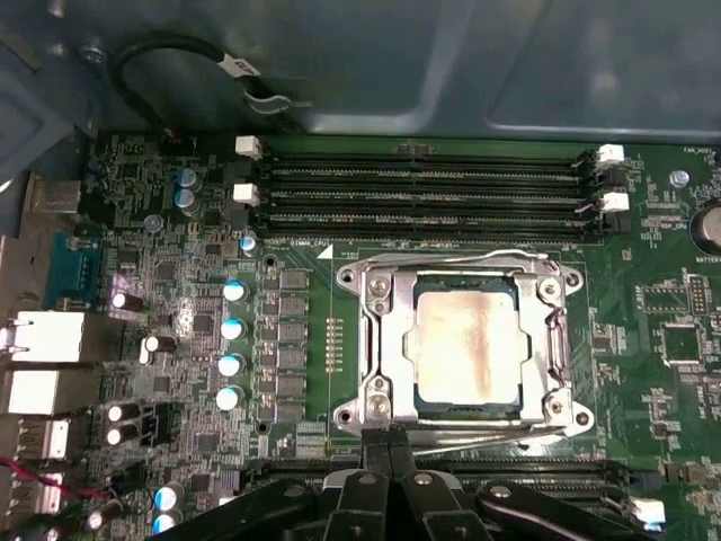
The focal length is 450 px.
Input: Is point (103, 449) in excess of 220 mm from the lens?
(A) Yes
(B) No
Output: B
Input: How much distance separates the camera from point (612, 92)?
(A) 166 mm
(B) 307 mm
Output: A
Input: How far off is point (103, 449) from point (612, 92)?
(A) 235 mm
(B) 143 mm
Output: A
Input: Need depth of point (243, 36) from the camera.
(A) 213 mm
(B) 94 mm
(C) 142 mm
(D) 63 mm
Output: C
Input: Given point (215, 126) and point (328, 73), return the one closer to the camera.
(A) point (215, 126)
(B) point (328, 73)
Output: B
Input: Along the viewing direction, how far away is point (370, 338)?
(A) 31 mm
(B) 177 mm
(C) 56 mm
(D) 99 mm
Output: B
